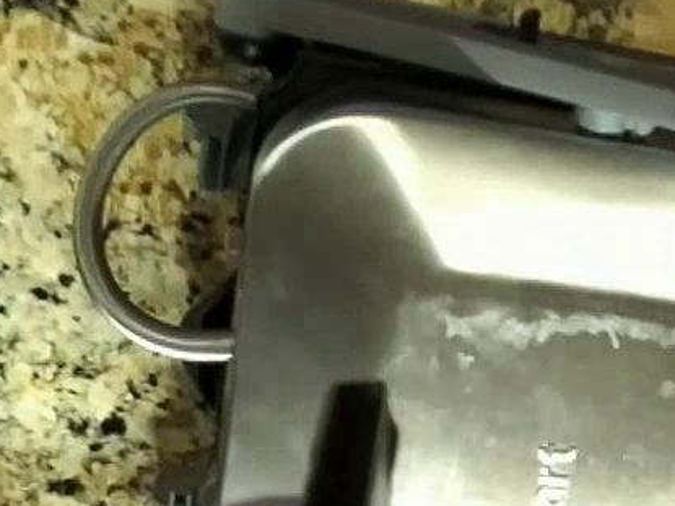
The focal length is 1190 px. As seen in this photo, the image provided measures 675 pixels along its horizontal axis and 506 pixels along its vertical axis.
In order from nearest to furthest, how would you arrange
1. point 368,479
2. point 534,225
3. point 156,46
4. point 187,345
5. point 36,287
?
point 368,479
point 534,225
point 187,345
point 156,46
point 36,287

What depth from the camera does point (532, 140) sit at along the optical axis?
37.3cm

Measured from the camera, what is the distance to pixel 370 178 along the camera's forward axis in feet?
1.238

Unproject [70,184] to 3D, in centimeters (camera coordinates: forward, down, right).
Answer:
(53.8, -2.9, -11.3)

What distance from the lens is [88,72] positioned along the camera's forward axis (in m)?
0.519

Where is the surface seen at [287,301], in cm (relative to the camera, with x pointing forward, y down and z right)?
(39.4, 1.6, -1.6)

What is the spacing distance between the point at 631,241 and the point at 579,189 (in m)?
0.024

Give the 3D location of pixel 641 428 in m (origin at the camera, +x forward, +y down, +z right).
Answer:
(0.390, 0.059, 0.102)

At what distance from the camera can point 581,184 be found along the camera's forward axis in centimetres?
37.1

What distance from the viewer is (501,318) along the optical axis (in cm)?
37.7

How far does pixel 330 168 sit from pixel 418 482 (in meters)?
0.110

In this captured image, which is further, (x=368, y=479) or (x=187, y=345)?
(x=187, y=345)

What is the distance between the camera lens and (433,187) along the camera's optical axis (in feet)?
1.227

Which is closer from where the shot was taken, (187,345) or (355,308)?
(355,308)

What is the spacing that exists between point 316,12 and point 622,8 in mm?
158

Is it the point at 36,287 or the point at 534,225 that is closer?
the point at 534,225

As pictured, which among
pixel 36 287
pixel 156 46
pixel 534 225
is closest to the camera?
pixel 534 225

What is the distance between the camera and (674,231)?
1.223 feet

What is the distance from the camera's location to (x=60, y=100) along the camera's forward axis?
0.524m

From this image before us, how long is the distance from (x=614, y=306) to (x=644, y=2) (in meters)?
0.169

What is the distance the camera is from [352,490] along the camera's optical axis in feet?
0.417

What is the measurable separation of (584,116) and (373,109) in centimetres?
6.7
